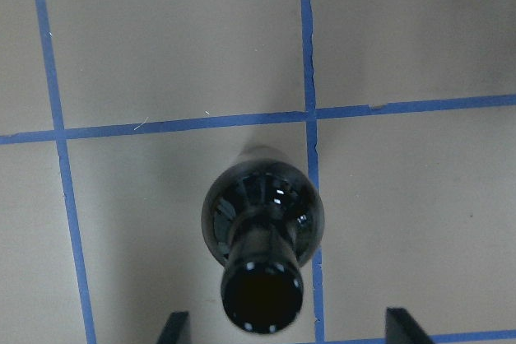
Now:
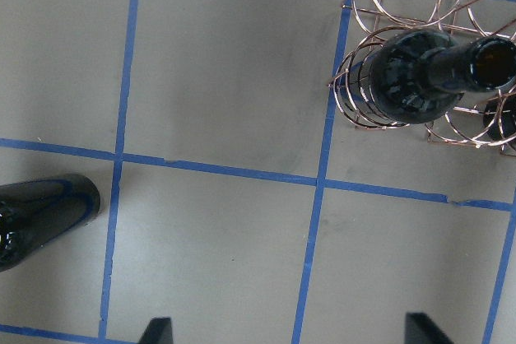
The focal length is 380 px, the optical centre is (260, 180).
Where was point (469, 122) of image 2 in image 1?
out of view
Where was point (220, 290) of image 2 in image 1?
[460, 257]
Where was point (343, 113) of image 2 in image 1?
out of view
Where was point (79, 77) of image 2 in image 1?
[246, 21]
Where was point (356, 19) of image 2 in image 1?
out of view
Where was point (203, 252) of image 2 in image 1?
[434, 214]
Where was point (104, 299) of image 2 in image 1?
[316, 294]
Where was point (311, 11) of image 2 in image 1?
out of view
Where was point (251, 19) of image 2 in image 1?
out of view
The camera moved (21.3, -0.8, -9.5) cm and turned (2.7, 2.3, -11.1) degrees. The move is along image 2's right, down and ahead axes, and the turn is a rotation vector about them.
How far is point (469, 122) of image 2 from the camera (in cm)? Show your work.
Match in image 1: out of view, so can't triangulate
Depth by eye ≈ 44.5 cm
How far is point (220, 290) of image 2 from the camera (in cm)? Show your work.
Match in image 1: (460, 257)
Lens distortion: small
Corrected for the turn = (460, 257) rotated by (-2.7, -2.3, 11.1) degrees = (423, 310)
Disparity in x = 423 − 220 = 203 px
Pixels from centre = 423 − 260 = 163 px
Depth = (focal length × move right − pixels from centre × move ahead) / disparity = (380 × 21.3 − 163 × (-9.5)) / 203 = (8094 − (-1548.5)) / 203 = 9642.5 / 203 = 47.5 cm
